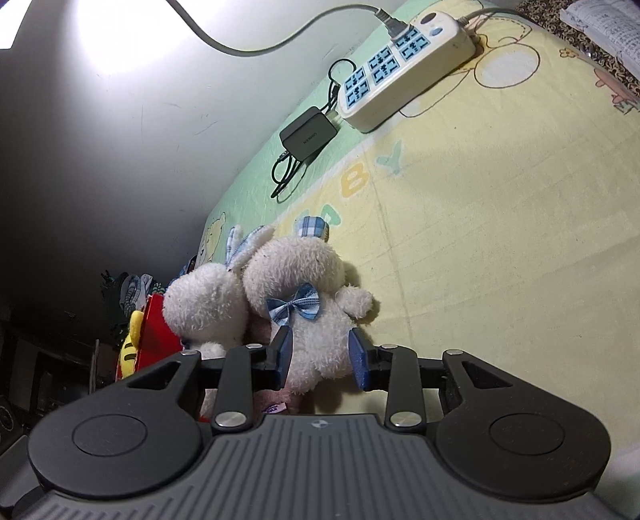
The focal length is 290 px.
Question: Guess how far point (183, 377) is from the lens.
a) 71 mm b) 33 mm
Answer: a)

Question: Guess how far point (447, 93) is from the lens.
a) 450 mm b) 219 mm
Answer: b)

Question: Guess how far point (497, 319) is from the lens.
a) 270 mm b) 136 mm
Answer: b)

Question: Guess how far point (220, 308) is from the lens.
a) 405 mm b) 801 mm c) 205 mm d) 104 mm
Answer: c)

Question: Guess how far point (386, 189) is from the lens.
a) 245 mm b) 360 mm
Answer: a)

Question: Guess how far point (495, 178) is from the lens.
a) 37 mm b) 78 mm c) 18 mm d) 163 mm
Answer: d)

